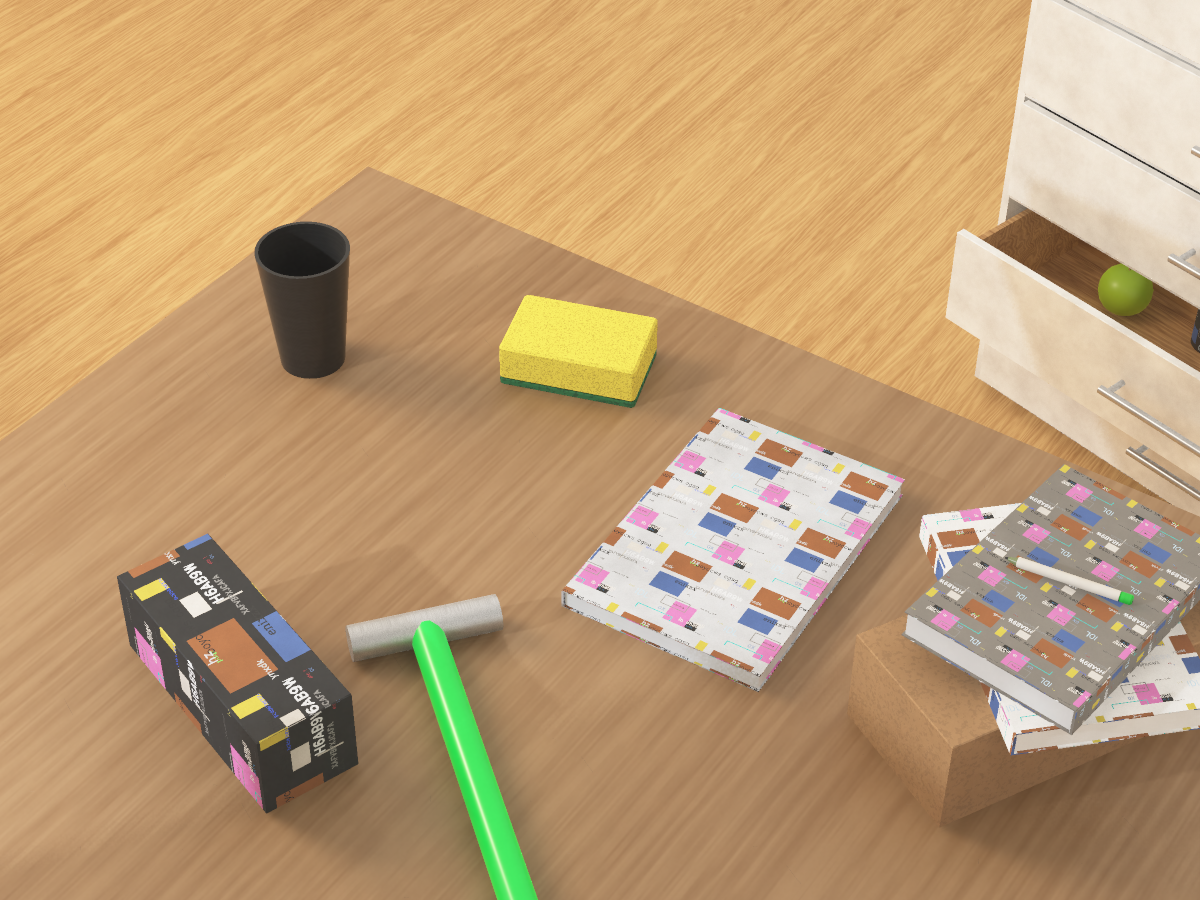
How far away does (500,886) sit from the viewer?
1.446 m

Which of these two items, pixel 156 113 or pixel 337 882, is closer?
pixel 337 882

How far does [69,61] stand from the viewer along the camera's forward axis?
3662 millimetres

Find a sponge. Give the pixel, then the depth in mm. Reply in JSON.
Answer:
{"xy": [578, 351], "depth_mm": 1821}

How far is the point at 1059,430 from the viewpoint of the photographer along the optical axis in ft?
9.790

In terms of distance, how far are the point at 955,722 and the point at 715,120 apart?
7.181 ft

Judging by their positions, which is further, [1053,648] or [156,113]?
[156,113]

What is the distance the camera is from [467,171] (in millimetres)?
3440

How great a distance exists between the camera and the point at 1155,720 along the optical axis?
1.459 m

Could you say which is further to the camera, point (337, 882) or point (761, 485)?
point (761, 485)

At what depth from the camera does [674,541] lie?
169.0 cm

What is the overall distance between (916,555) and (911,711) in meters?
0.233

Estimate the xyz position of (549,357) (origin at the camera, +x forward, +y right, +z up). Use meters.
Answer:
(1.817, -0.041, 0.074)

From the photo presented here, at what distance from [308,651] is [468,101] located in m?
2.167

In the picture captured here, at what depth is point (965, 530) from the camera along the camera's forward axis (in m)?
1.577

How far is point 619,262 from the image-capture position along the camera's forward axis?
128.82 inches

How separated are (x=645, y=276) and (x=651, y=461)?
148.9 centimetres

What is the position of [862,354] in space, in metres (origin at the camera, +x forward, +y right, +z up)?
(3.120, 0.362, 0.132)

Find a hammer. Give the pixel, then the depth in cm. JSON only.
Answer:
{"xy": [456, 720], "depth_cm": 154.5}
